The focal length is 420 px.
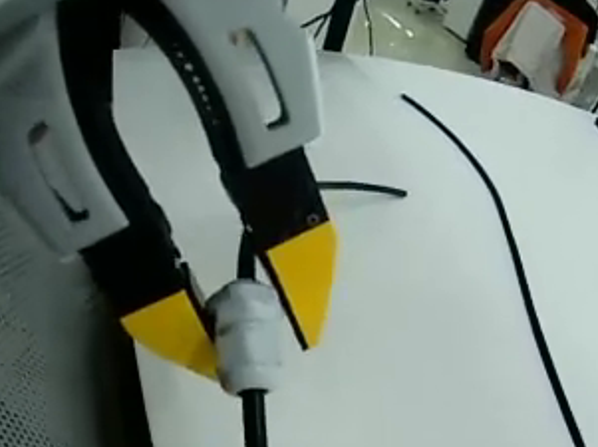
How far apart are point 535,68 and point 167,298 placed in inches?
123.13

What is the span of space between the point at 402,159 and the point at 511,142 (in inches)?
9.86

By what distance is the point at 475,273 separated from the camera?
0.340 metres

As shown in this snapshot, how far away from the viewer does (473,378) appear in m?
0.266

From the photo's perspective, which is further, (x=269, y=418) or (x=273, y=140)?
(x=269, y=418)

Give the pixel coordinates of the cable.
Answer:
(257, 444)

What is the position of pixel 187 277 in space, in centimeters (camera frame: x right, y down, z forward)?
(-3.1, 1.5, 11.5)

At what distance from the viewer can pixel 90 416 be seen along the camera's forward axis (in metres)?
0.194

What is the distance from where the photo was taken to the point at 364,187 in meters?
0.374

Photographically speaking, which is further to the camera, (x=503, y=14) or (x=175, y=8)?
(x=503, y=14)

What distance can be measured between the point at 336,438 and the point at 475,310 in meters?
0.163

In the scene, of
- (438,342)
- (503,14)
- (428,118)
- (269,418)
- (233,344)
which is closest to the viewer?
(233,344)

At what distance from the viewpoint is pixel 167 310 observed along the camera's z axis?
0.365ft

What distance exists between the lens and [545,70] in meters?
2.443

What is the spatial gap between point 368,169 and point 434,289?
137 mm

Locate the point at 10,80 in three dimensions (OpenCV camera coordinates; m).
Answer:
(-0.062, -0.035, 0.074)

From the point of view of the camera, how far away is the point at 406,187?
0.394m

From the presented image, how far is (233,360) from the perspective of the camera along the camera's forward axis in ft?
0.354

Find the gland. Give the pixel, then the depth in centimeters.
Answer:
(245, 340), 11.0 centimeters
